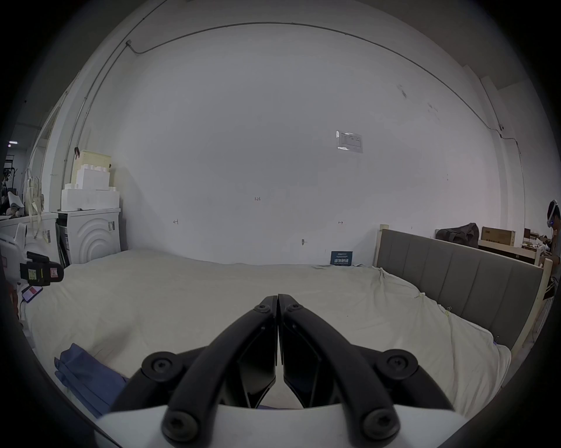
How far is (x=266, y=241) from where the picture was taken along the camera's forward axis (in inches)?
46.05

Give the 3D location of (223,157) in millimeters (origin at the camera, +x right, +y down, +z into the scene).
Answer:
(-420, -488, 1104)

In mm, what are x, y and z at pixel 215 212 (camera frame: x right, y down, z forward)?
(-470, -89, 1138)

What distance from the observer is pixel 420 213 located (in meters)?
1.201

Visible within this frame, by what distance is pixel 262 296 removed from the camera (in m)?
0.685

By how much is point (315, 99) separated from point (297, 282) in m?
1.361

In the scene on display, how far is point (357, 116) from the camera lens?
1.104m

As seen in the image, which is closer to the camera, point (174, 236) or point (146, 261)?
point (146, 261)

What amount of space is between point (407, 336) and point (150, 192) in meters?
1.814

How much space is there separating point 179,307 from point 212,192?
831mm

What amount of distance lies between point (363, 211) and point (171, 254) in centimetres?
154.2

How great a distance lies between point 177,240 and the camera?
1.144 meters

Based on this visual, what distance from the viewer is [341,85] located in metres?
1.067

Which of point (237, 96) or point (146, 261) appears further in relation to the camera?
point (237, 96)

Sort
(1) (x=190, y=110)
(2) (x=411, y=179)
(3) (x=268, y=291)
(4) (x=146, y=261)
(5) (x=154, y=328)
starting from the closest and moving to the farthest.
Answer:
(5) (x=154, y=328) → (3) (x=268, y=291) → (4) (x=146, y=261) → (1) (x=190, y=110) → (2) (x=411, y=179)

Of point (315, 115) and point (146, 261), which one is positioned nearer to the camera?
point (146, 261)

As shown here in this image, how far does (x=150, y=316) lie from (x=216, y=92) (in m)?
1.563

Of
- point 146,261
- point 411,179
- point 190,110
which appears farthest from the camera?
point 411,179

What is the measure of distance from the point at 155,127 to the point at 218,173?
837 millimetres

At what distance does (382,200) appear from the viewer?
3.864 ft

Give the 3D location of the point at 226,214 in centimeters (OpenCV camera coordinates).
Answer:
(-39.0, -7.1, 114.3)

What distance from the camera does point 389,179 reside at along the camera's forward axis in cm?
116.4

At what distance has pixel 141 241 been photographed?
3.719 ft
